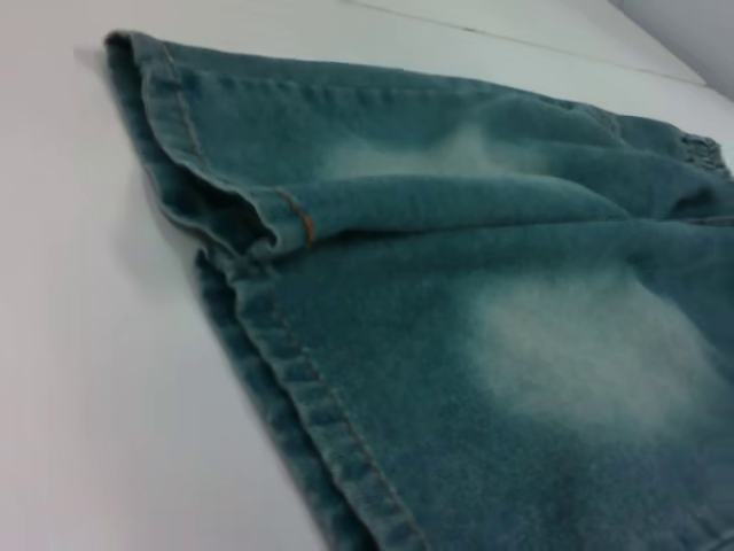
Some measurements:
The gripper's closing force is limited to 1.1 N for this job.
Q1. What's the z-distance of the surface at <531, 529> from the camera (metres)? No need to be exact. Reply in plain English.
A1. That's 0.24m.

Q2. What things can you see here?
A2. I can see a denim garment with two legs, the white surface it lies on, and a pale grey area in the top right corner.

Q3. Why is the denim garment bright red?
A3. It isn't red; the denim is a bluish-teal colour with pale faded patches.

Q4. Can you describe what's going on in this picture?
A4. A pair of faded denim bottoms lies on a smooth white surface, with its two leg openings facing left. The cloth is a bit rumpled, and the right side of the garment runs out of the frame. The picture is slightly blurry, and a thin line crosses the white surface near the top.

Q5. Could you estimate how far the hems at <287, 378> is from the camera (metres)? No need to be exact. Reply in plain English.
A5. It's roughly 0.24m from the lens.

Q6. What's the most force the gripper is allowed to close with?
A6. The closing force is limited to 1.1 N.

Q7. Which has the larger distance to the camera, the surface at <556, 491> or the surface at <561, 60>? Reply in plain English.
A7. Farther: the surface at <561, 60>

